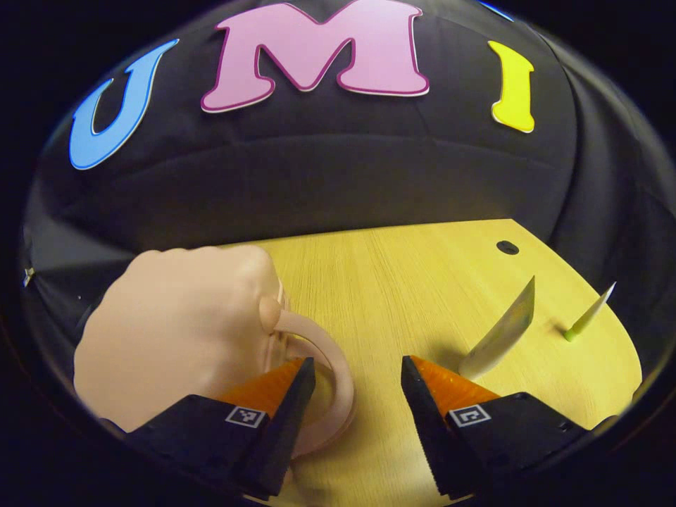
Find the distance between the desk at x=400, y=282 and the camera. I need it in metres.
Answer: 0.323 metres
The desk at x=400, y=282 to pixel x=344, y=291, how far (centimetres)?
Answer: 8.4 centimetres
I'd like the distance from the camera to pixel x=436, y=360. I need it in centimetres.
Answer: 21.0 centimetres
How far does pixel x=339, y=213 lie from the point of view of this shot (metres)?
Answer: 0.427 metres
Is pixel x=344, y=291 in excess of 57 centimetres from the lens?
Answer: No
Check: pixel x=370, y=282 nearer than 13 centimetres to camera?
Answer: No
